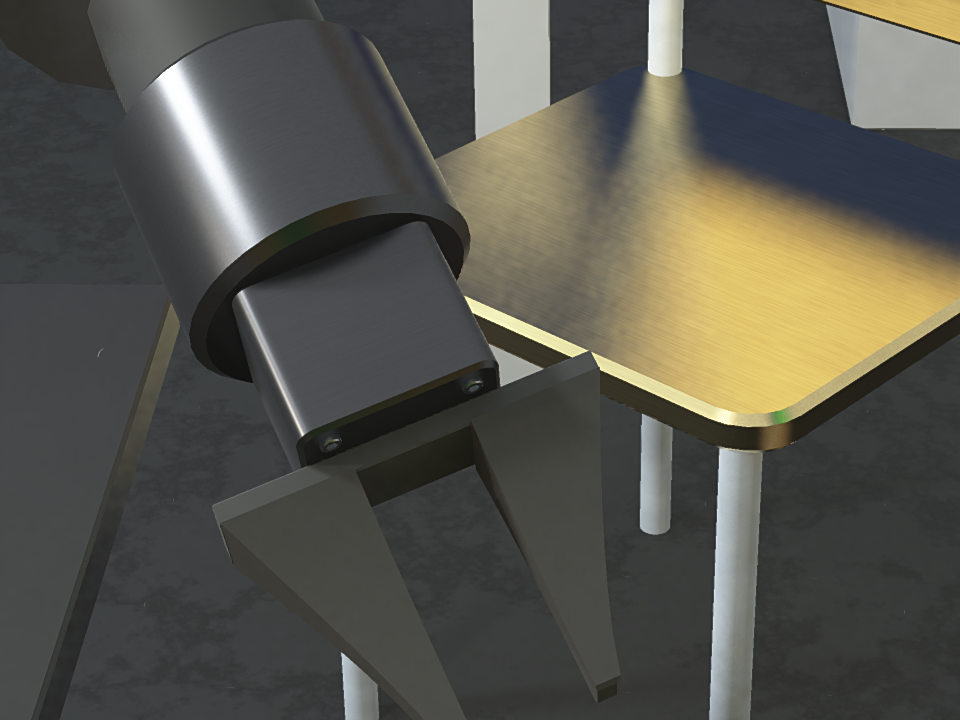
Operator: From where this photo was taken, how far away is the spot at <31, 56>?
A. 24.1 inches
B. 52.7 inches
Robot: A
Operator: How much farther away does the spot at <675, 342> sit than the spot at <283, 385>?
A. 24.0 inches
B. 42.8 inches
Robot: B
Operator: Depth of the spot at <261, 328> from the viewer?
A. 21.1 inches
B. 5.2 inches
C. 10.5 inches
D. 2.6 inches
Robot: A
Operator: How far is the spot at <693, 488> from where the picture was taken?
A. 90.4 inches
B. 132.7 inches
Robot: A
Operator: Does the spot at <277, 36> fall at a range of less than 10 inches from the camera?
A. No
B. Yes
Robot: A
